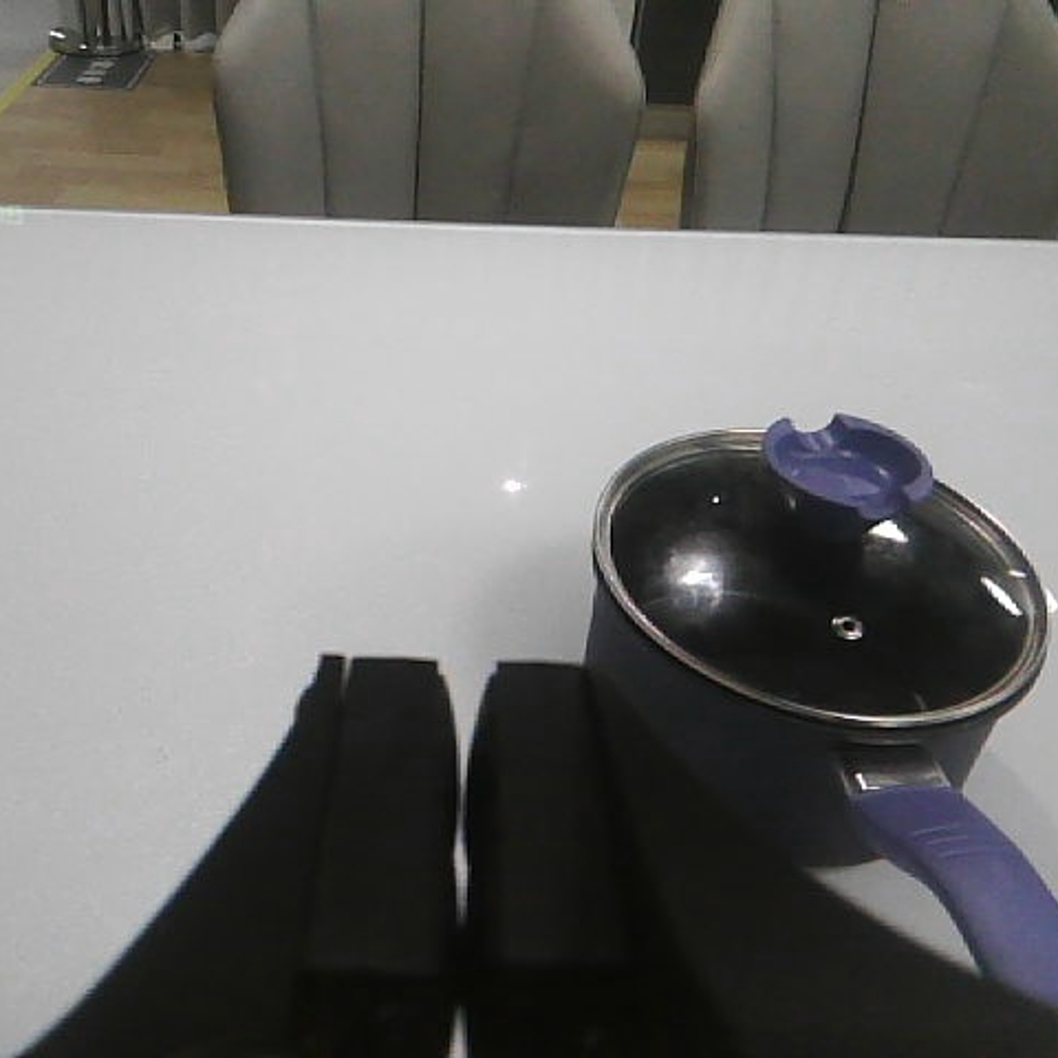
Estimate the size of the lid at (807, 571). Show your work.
Real size ≈ 16.9 cm
Opposite edges: (598, 571), (1034, 571)
Size in the image = 1034 - 598 = 436 px
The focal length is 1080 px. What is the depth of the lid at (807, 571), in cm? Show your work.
Depth = focal length · real size / size in the image = 1080 · 16.9 / 436 = 41.9 cm
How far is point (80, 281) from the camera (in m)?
0.76
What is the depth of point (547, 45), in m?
1.23
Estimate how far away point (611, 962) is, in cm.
7.8
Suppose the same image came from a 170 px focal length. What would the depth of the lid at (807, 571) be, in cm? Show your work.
Depth = focal length · real size / size in the image = 170 · 16.9 / 436 = 6.6 cm
